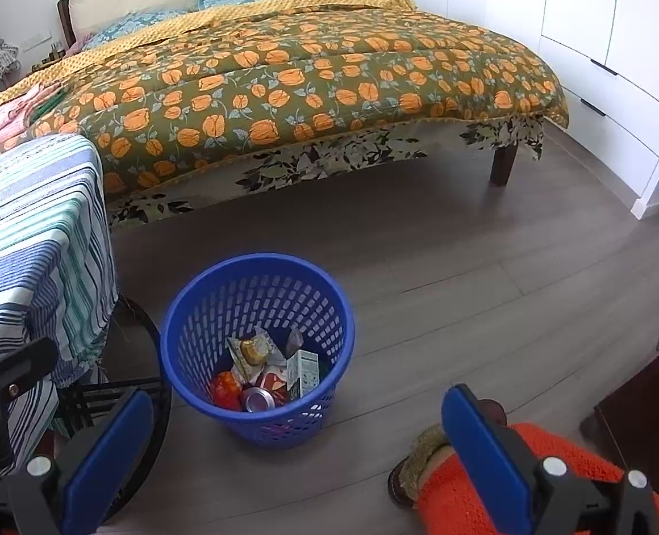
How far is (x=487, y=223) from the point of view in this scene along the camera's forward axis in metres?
0.97

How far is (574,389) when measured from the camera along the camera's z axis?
24.20 inches

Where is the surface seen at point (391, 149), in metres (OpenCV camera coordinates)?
(0.155, -0.292, 0.820)

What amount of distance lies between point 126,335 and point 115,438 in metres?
0.75

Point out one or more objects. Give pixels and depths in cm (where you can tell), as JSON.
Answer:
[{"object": "orange fuzzy garment", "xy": [468, 526]}, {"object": "bed", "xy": [295, 72], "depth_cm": 60.0}, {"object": "brown slipper", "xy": [415, 474], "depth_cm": 43.9}]

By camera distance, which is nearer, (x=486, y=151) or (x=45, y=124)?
(x=45, y=124)

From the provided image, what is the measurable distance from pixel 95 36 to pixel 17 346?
7.425 feet

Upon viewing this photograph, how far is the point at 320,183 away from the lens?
107.7 centimetres

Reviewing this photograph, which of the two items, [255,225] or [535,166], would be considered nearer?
[255,225]

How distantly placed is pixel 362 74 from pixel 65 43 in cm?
242.7

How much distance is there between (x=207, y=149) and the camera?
0.57 meters

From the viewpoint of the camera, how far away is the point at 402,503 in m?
0.47

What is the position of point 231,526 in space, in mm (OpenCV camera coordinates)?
(-159, 443, 459)

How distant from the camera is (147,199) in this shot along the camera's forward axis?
2.251 ft

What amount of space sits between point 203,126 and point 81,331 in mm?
400

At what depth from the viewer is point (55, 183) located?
32.2 centimetres

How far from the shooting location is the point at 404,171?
112.9cm

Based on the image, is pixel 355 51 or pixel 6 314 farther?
pixel 355 51
